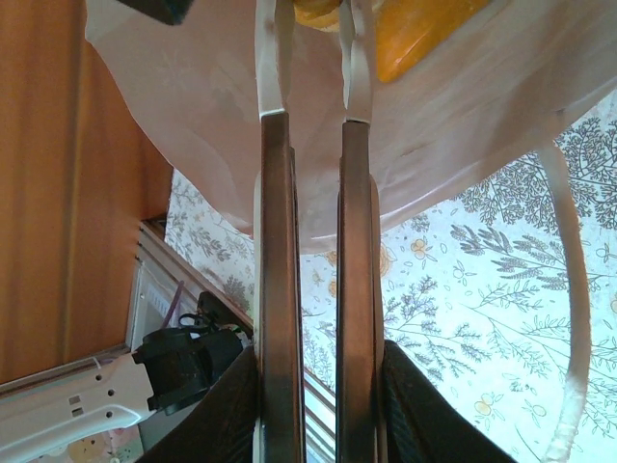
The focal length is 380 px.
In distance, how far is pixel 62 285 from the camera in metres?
0.626

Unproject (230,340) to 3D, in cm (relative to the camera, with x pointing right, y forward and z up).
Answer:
(-9.9, 47.2, -13.2)

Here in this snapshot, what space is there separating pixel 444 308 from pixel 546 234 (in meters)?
0.099

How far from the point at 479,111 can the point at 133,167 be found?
551 mm

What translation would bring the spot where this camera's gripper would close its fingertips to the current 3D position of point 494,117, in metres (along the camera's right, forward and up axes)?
(0.130, 0.171, 0.116)

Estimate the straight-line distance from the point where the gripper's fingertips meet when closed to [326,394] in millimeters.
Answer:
357

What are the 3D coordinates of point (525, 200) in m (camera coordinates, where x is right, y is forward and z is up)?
(0.159, 0.274, 0.026)

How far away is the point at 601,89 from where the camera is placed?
0.236 m

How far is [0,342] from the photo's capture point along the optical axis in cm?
59.2

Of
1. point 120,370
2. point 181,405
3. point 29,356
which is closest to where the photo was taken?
point 120,370

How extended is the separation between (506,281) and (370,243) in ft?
0.806

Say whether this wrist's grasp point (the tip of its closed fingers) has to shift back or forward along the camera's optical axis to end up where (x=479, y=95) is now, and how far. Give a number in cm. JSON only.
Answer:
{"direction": "forward", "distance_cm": 16.2}

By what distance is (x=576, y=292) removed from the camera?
258 millimetres

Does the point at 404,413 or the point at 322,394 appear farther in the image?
the point at 322,394

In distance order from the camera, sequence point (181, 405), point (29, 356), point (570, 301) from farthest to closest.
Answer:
point (29, 356) → point (181, 405) → point (570, 301)

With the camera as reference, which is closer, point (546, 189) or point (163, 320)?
point (546, 189)

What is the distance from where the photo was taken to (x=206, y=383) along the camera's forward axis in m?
0.424

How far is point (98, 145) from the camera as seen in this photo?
1.864 feet

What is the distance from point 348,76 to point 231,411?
0.087 m

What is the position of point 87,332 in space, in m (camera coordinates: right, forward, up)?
(-0.421, 0.703, -0.184)

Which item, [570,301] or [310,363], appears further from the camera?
[310,363]

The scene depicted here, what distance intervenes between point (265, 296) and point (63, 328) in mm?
739

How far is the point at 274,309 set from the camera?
0.267 ft

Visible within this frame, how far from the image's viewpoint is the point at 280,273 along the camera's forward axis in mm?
83

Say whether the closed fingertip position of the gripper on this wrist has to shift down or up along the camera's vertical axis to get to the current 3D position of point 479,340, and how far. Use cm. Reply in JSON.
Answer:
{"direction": "down", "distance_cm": 5.4}

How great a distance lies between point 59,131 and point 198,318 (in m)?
0.328

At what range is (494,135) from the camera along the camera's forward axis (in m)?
0.274
